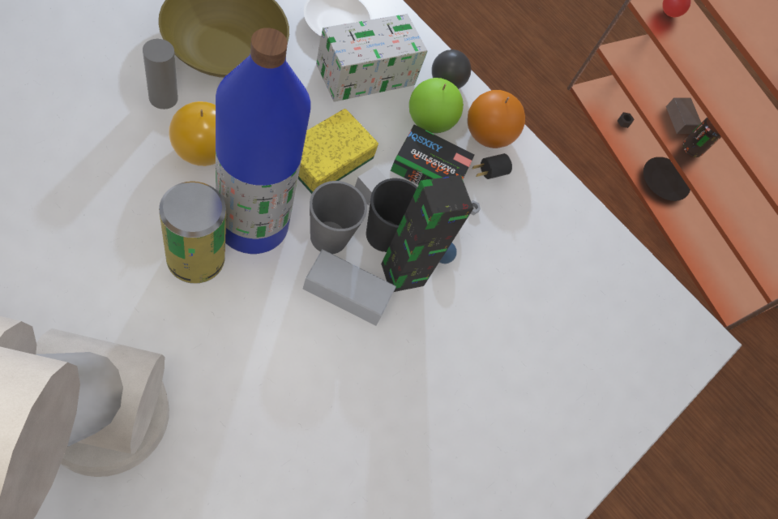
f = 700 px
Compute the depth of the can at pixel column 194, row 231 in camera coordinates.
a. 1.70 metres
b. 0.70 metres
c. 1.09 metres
b. 0.70 metres
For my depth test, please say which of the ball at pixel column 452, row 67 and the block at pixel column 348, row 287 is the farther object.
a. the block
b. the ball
b. the ball
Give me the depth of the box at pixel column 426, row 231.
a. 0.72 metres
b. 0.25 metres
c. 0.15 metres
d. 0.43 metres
a. 0.72 metres
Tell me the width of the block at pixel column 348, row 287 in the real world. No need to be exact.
0.05 metres
